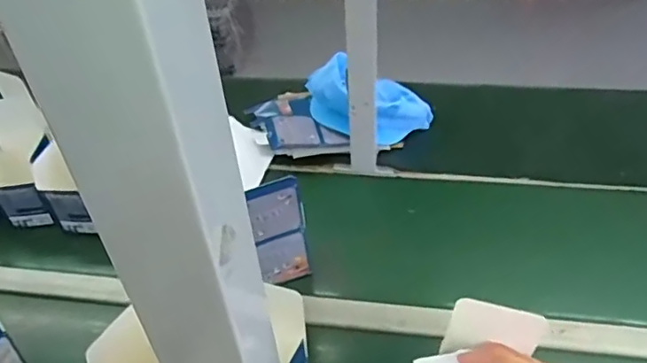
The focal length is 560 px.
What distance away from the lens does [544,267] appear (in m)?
0.83

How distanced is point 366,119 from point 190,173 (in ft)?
2.24

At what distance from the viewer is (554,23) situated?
2563mm

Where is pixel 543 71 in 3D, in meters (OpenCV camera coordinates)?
(1.055, -0.529, 2.673)

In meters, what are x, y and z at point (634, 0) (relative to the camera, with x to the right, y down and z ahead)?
(1.363, -0.795, 2.447)

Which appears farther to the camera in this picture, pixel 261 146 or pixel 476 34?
pixel 476 34

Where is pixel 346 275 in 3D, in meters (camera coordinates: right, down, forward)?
(0.037, 0.148, 0.873)

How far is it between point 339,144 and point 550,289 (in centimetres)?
38.9

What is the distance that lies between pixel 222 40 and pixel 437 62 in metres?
1.13

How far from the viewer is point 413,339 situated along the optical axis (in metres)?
0.70

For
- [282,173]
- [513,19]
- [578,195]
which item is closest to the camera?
[578,195]

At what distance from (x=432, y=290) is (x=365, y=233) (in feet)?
0.45

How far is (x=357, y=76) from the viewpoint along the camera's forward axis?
0.80 meters

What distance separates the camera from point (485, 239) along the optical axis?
85.2 cm

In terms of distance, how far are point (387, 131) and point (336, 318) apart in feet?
1.13

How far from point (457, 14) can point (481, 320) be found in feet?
7.82

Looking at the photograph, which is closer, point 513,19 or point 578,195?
point 578,195

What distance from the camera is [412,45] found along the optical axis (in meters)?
2.72

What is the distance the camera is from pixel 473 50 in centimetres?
269.8

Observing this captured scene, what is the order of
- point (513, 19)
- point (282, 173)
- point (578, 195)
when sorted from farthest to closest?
point (513, 19), point (282, 173), point (578, 195)

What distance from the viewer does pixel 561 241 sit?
824 mm

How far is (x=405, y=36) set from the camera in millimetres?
2714
